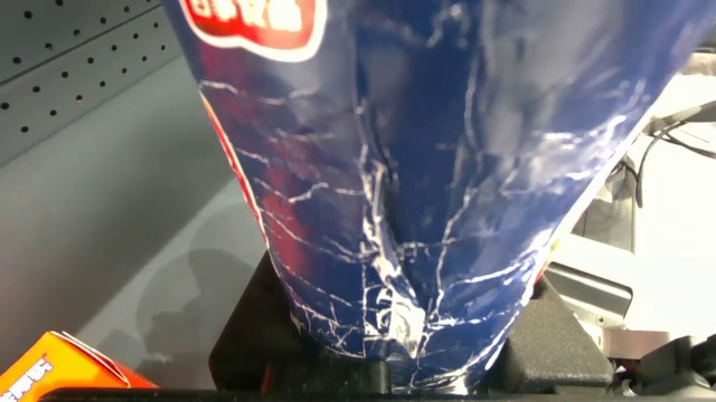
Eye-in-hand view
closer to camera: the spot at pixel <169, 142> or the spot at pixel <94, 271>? The nearer one is the spot at pixel <94, 271>.
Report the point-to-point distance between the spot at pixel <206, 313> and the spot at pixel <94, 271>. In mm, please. About 82 millimetres.
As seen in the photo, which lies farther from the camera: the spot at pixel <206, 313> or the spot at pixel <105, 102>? The spot at pixel <105, 102> is farther.
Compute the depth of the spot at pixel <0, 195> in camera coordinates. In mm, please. Close to 260 millimetres.
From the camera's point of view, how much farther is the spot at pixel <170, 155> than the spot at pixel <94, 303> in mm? That's about 76 millimetres.
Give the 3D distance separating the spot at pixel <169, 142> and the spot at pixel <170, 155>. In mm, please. The distance is about 17 millimetres.
